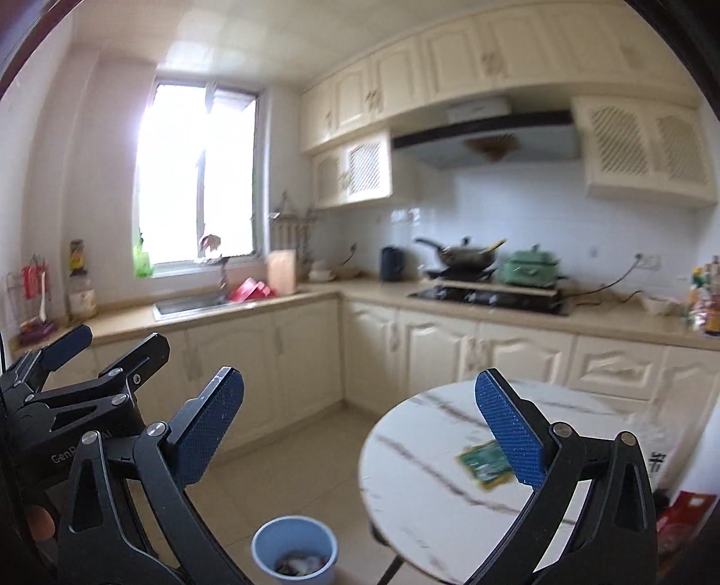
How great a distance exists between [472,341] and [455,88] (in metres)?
1.228

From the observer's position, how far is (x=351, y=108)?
5.173 feet

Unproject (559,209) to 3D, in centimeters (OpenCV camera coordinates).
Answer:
(111.6, -44.5, 119.5)

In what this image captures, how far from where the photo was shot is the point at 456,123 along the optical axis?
105.3 centimetres

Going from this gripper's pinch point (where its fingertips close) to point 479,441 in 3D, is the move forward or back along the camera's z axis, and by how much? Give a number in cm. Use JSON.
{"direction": "forward", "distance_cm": 30.2}

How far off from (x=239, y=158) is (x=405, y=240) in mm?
1378

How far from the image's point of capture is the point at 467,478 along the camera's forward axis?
13.54 inches

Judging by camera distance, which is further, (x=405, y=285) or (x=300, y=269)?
(x=300, y=269)

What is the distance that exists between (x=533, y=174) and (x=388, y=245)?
1148mm

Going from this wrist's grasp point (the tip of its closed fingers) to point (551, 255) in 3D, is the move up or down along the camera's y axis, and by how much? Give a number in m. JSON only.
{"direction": "up", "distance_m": 0.178}

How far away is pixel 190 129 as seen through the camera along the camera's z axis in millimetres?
1480

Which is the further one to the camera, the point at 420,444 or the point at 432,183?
the point at 432,183

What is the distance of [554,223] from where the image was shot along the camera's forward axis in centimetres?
123.0

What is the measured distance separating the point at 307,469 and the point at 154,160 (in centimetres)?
207.5

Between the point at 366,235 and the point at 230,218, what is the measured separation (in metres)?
1.048

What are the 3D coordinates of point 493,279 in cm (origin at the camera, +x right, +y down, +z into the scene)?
(65.8, -4.8, 123.2)

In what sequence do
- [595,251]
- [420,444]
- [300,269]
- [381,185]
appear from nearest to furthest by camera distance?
[420,444] < [595,251] < [381,185] < [300,269]

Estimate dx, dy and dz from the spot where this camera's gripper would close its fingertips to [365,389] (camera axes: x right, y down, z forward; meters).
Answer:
(0.047, 0.564, 1.478)

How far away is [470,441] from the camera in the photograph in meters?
0.434

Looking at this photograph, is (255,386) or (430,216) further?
(430,216)

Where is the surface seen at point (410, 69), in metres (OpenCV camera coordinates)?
(0.306, -1.273, 1.218)

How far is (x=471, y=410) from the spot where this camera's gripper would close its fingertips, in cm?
52.9

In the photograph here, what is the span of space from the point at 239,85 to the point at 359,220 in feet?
5.131

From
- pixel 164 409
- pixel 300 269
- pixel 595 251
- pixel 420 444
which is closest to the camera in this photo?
pixel 420 444

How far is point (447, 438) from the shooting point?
0.456 meters

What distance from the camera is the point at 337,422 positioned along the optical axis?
5.277ft

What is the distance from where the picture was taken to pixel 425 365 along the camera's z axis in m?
1.280
